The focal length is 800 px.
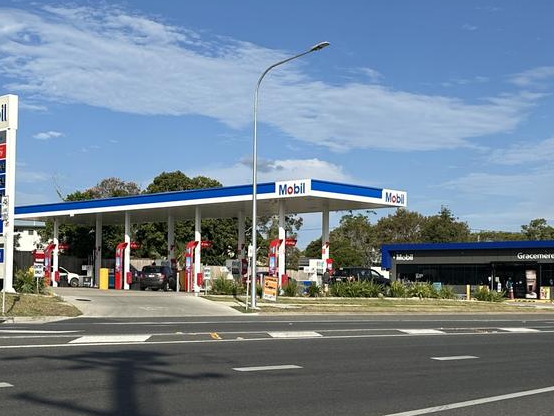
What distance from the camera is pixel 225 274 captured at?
54342mm

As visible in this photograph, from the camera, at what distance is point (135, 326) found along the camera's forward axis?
71.8 ft

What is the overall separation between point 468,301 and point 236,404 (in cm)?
3936

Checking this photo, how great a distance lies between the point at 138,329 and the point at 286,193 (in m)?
20.9

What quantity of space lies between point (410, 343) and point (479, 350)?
182 centimetres

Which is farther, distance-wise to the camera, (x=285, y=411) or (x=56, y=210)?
(x=56, y=210)

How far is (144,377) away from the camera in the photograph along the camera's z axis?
11477mm

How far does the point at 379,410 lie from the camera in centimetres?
956

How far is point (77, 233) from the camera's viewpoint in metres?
74.4

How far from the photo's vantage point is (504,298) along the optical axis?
56.6 metres

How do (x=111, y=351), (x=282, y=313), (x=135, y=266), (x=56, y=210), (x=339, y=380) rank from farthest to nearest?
(x=135, y=266)
(x=56, y=210)
(x=282, y=313)
(x=111, y=351)
(x=339, y=380)

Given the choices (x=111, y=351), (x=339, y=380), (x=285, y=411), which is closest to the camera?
(x=285, y=411)

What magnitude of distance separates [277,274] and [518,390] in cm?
3114

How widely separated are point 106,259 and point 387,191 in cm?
3517

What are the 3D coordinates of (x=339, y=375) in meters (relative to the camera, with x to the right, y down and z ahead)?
(0.99, 2.64, 12.63)

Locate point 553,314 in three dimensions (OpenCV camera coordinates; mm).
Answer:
(14071, 5421, 40595)

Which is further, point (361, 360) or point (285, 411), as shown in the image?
point (361, 360)

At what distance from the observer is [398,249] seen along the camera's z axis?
70532 mm

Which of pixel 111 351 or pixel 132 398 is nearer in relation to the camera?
pixel 132 398

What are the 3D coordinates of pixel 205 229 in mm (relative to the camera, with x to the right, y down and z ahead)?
(-6796, 2046, 76149)

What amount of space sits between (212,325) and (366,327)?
189 inches

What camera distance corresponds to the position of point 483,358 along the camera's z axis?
16033 mm

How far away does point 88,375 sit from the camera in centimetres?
1138
